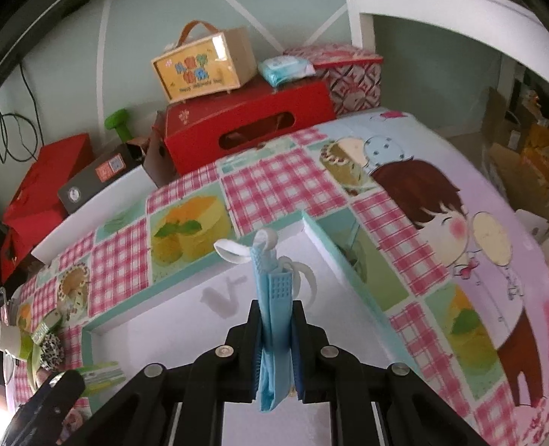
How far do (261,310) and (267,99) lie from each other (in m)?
0.411

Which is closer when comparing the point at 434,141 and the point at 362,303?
the point at 362,303

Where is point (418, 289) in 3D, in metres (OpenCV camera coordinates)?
(0.132, 0.057, 0.175)

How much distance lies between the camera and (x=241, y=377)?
6.4 cm

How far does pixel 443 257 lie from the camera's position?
0.185 meters

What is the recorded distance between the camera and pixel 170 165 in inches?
18.98

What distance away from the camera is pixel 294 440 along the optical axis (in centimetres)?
11.9

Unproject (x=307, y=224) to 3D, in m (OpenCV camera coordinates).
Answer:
(0.032, 0.001, 0.223)

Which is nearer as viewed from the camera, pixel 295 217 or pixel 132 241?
pixel 295 217

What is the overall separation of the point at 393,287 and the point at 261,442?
177mm

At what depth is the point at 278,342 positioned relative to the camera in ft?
0.314

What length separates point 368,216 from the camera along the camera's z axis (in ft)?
0.775

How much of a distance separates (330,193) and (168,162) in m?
0.391

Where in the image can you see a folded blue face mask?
(273,320)

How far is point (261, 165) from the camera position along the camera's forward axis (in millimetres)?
320

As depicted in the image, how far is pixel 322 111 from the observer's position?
435mm

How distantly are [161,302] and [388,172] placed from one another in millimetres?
309

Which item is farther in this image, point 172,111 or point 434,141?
point 172,111
